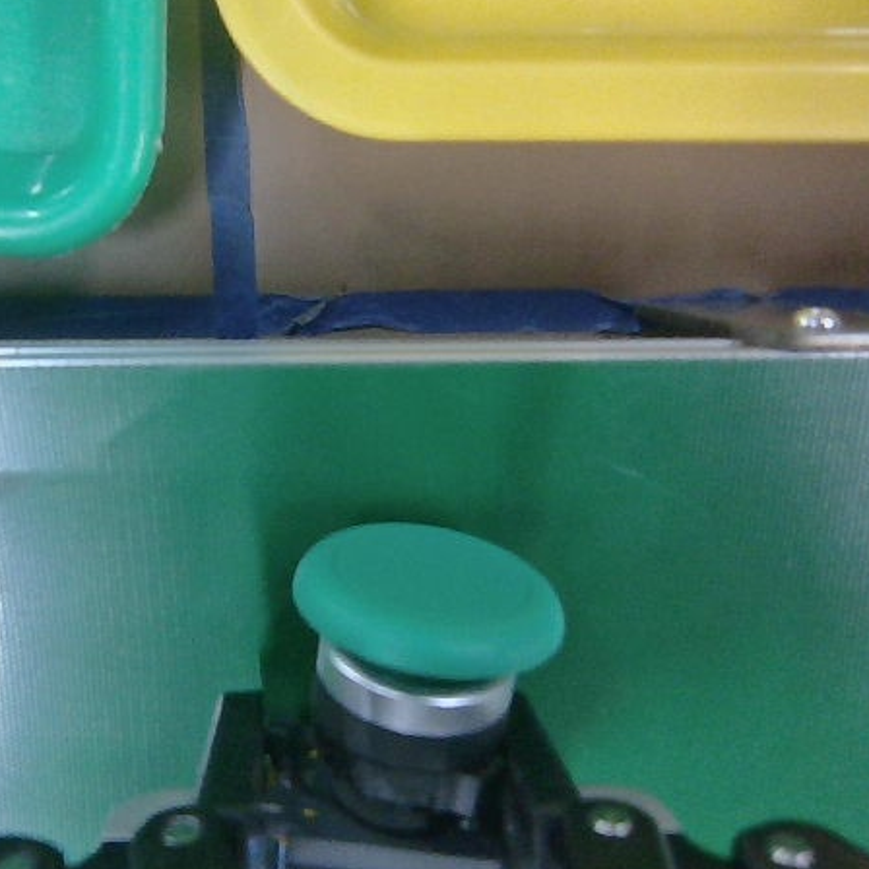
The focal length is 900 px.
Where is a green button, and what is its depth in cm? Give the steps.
Pixel: (419, 600)
Opposite edges: (295, 572), (562, 631)
Span in pixels = sqrt((562 - 295)^2 + (631 - 572)^2) = 273 px
Actual span ≈ 4.0 cm
Distance = focal length * actual span / span in pixels = 900 * 4.0 / 273 = 13.2 cm
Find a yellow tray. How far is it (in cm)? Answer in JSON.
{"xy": [398, 47], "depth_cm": 18.2}
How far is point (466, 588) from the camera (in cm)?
13.4
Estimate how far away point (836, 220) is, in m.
0.202
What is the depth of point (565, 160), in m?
0.201
